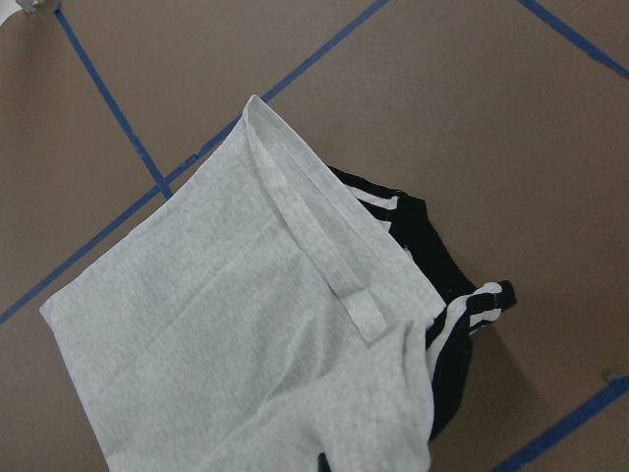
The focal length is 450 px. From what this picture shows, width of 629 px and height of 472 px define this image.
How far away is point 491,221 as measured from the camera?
37.6cm

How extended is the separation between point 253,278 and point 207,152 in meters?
0.15

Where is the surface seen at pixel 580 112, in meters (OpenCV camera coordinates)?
(0.223, -0.103, 0.381)

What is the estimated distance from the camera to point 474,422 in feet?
1.12

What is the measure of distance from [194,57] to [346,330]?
363 mm

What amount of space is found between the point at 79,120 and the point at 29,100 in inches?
3.93

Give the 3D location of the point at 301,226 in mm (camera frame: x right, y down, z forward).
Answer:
(-14, -7, 429)

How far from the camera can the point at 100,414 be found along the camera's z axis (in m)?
0.44

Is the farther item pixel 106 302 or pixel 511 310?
pixel 106 302

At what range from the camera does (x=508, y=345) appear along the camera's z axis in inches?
13.72

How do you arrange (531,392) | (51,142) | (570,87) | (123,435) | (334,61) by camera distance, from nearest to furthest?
(531,392), (570,87), (123,435), (334,61), (51,142)

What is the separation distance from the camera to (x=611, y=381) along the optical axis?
32.3 cm

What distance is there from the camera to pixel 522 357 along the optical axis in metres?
0.34

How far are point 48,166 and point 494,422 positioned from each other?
550mm

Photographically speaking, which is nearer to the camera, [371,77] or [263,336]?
[263,336]

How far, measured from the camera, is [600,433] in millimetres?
317

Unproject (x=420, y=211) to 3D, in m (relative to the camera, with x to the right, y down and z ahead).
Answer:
(0.091, -0.020, 0.398)

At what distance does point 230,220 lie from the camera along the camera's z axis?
454 mm

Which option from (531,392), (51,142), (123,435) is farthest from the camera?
(51,142)

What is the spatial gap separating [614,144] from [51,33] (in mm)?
685

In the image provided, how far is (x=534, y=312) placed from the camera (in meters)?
0.35

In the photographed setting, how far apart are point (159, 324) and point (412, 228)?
0.26 meters

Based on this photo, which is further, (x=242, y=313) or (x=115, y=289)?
(x=115, y=289)
